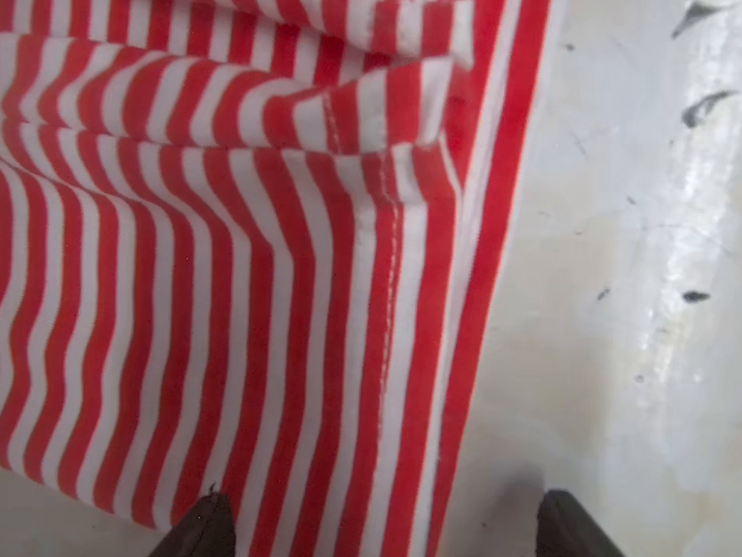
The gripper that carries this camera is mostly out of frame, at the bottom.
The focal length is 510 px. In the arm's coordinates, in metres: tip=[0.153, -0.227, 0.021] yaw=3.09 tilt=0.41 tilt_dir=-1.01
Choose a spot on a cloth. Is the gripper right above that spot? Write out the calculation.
Cloth: pixel (91, 86)
Spot straight below the gripper: (379, 515)
Offset right in the image ≈ -0.056 m
Offset up in the image ≈ 0.078 m
Image right, in the arm's axes = (cos(yaw), sin(yaw)) = (cos(3.09), sin(3.09)) = (-0.999, 0.052)
Image up, in the arm's axes = (-sin(yaw), cos(yaw)) = (-0.052, -0.999)
Move = offset right × image right + offset up × image up = -0.056 × (-0.999, 0.052) + 0.078 × (-0.052, -0.999) = (0.052, -0.081) m
Goal = tip + move = (0.153, -0.227) + (0.052, -0.081) = (0.205, -0.308) m
Length of the move = √(0.052² + (-0.081)²) = 0.096 m
Lined up (within 0.02 m)? 0.096 ≥ 0.02, so no
